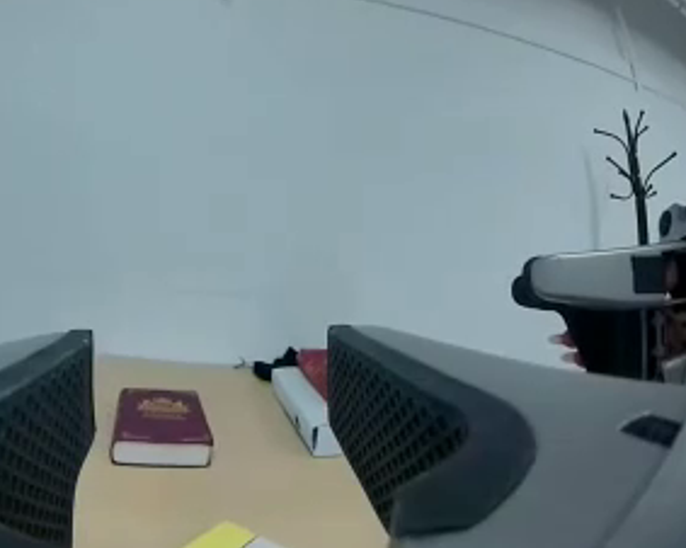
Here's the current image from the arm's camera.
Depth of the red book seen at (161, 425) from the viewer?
around 57.7 cm

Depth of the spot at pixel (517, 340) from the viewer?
around 160.0 cm

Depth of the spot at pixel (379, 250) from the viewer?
around 129.5 cm

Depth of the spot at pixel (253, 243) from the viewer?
around 111.3 cm

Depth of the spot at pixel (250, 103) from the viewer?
around 107.2 cm

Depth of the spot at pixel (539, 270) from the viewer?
around 22.5 cm

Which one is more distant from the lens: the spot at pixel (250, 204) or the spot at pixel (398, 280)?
the spot at pixel (398, 280)

